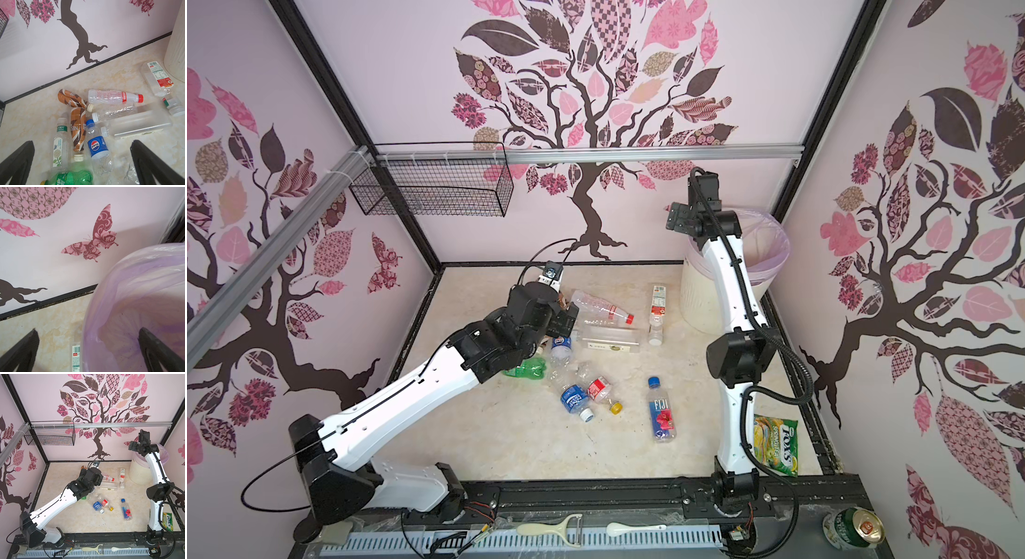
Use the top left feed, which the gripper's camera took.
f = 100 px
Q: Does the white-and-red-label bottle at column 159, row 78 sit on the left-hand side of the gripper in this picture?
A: No.
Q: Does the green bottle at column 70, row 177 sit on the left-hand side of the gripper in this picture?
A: Yes.
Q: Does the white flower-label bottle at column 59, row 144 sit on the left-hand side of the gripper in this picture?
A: Yes.
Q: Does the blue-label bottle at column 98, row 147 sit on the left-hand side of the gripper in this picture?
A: No.
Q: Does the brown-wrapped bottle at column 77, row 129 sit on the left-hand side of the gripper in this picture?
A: Yes.
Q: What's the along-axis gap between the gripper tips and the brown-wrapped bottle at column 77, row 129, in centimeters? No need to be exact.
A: 20 centimeters forward.
